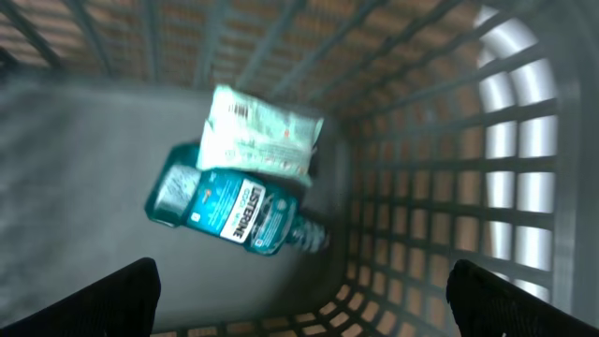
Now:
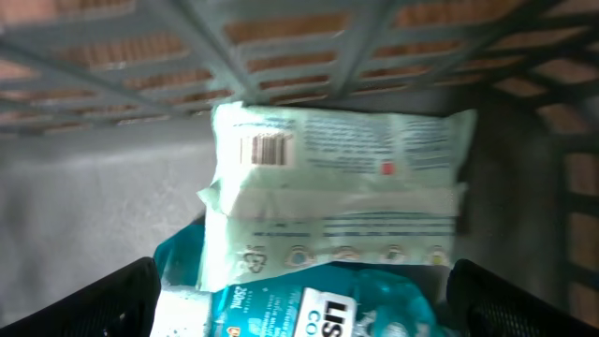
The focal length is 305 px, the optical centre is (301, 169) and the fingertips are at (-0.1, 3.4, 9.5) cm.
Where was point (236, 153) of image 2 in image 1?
[226, 107]
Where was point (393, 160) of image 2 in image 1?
[289, 130]
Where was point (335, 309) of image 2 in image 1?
[256, 190]
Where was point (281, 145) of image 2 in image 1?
[246, 110]
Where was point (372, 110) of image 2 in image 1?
[284, 107]
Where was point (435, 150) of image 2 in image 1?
[305, 131]
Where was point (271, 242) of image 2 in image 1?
[237, 149]
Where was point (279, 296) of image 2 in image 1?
[231, 180]
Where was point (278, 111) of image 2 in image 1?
[246, 95]
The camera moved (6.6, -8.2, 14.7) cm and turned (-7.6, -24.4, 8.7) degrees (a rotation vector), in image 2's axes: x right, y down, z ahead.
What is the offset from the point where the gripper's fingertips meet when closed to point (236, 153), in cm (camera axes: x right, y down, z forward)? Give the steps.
Same point in image 1: (226, 107)
Lens distortion: small
Without the rotation = (226, 107) rotated by (7.6, 24.4, -8.7) degrees = (345, 67)
Shift in x = 345 - 236 = 109 px
Pixels from centre = 345 - 301 = 44 px
Depth = (focal length * move right - pixels from centre * move ahead) / shift = (305 * 6.6 - 44 * 14.7) / 109 = (2013 - 646.8) / 109 = 1366.2 / 109 = 12.5 cm
Right of the camera = (x - centre x) * depth / focal length = (236 - 301) * 12.5 / 305 = -2.7 cm
Down from the camera = (y - centre y) * depth / focal length = (153 - 169) * 12.5 / 305 = -0.7 cm
From the fingertips = (right, down, depth) - fingertips = (-2.7, -0.7, 12.5) - (-0.1, 3.4, 9.5) = (-2.6, -4.1, 3.0) cm
Between the fingers? no
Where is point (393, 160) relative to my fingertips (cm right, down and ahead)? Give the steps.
Same point in image 1: (289, 130)
Lens distortion: small
Without the rotation = (289, 130) rotated by (7.6, 24.4, -8.7) degrees = (416, 75)
Shift in y = 75 - 160 = -85 px
Pixels from centre = 75 - 169 = -94 px
Depth = (focal length * move down - pixels from centre * move ahead) / shift = (305 * (-8.2) - (-94) * 14.7) / (-85) = (-2501 - (-1381.8)) / (-85) = -1119.2 / (-85) = 13.2 cm
Right of the camera = (x - centre x) * depth / focal length = (393 - 301) * 13.2 / 305 = 4.0 cm
Down from the camera = (y - centre y) * depth / focal length = (160 - 169) * 13.2 / 305 = -0.4 cm
From the fingertips = (right, down, depth) - fingertips = (4.0, -0.4, 13.2) - (-0.1, 3.4, 9.5) = (4.1, -3.8, 3.7) cm
Between the fingers? no
